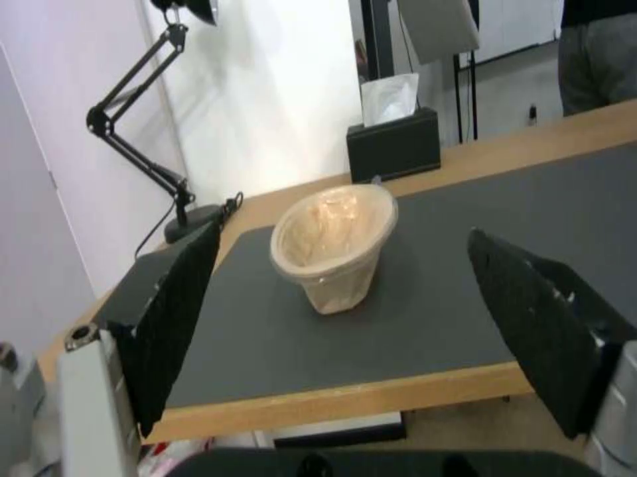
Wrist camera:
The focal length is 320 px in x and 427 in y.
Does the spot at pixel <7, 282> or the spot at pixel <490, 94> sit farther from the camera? Farther: the spot at pixel <490, 94>
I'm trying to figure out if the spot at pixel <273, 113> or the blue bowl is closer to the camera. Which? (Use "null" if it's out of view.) null
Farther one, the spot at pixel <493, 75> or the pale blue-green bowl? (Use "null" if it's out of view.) null
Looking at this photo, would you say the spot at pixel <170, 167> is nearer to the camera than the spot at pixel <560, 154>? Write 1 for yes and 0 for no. 0
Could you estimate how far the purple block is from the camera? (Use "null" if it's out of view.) null
